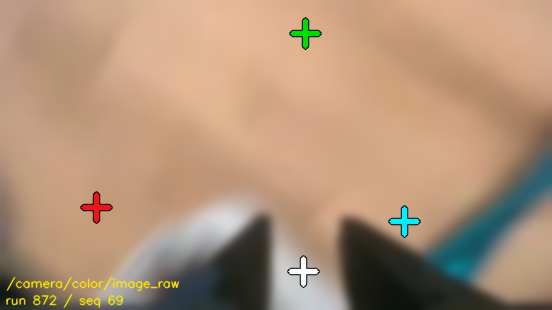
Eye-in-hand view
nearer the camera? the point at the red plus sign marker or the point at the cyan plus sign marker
point at the cyan plus sign marker
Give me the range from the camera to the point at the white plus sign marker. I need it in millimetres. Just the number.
263
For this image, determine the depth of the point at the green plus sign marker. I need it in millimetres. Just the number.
233
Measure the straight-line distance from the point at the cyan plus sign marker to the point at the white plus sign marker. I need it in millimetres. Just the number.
81
